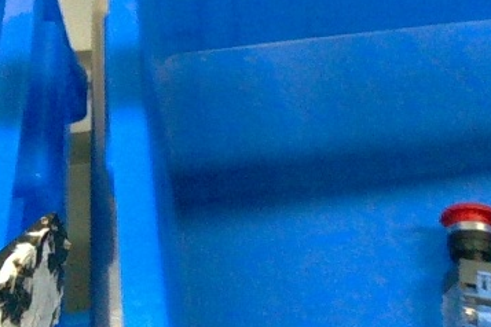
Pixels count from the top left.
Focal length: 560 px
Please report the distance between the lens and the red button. 35.7 cm
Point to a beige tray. I can't tell, because I don't see any beige tray.
